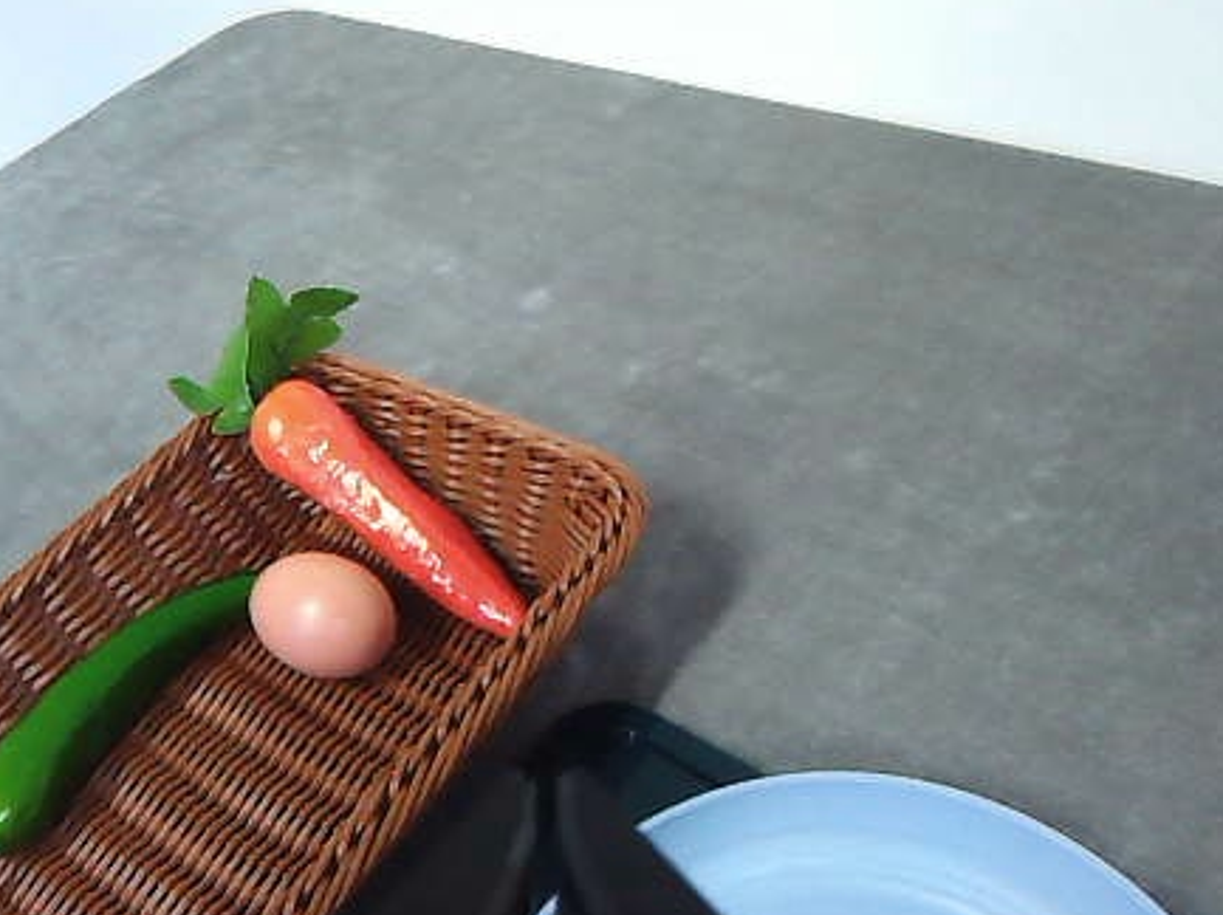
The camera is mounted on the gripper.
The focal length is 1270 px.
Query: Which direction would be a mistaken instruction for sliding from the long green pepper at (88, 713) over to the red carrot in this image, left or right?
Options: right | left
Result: left
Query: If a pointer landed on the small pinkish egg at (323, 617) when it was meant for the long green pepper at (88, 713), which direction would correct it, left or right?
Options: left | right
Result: left
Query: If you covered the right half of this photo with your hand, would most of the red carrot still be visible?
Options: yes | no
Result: yes
